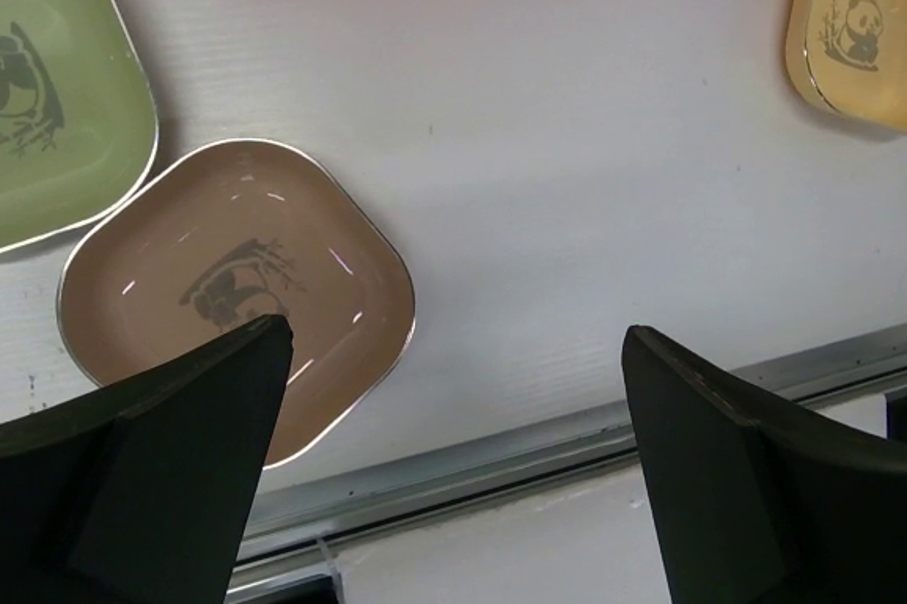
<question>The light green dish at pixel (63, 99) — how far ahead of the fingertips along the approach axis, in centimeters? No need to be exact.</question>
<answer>Around 16 cm to go.</answer>
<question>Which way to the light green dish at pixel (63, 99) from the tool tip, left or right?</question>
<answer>Left, judging by the image.</answer>
